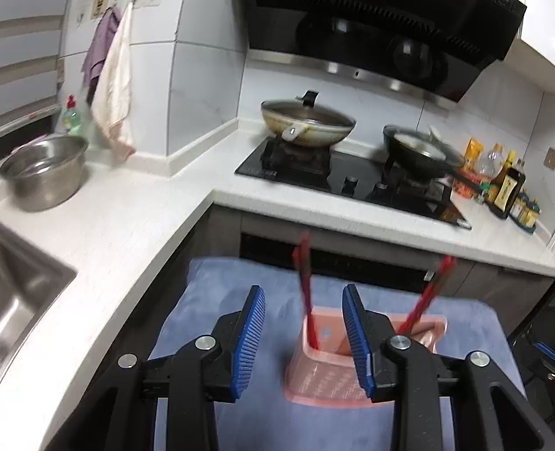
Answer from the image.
Need depth of the surface at (341, 339) from the camera. Report lengths in centimetres. A rough figure will do.
Around 31 cm
For this photo, is the surface at (225, 437) or the surface at (478, 295) closer to the camera?
The surface at (225, 437)
Tell me: the surface at (326, 39) or the surface at (438, 233), which is nearer the camera?
The surface at (438, 233)
If I'm looking through this camera, how far away is the surface at (405, 288)? Report lengths in centimetres. A rough figure will do.
Around 75 cm
In three-dimensional space, how far apart are the surface at (341, 339) and the surface at (225, 437)? Report lengths in centimetres. A rough figure will do.
Around 20 cm
From where this photo was taken, how far away is the surface at (248, 322)? Report lengths in centimetres. A rough figure will do.
Around 10 cm
